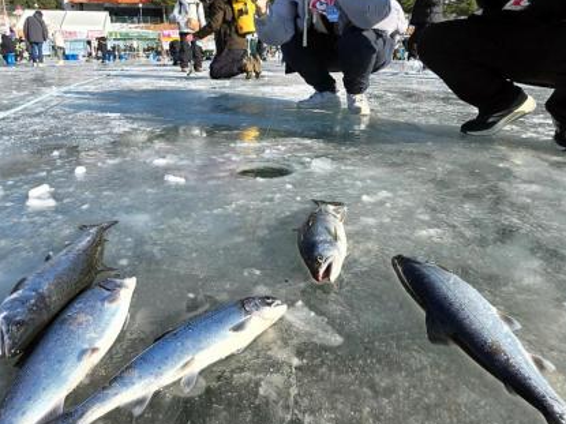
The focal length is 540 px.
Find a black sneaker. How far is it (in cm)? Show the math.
Pixel: (499, 117)
Edge pixels: (464, 132), (535, 101)
Size in the image = √((535 - 464)² + (132 - 101)²) = 77 px
Actual size ≈ 26.7 cm
Depth = focal length · actual size / size in the image = 540 · 26.7 / 77 = 187.2 cm
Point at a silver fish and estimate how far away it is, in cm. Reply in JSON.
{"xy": [158, 371], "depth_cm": 71.1}
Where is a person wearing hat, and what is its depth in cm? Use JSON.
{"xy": [329, 17], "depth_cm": 227.4}
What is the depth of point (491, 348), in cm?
73.8
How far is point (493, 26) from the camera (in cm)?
171.8
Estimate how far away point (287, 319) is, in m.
0.815
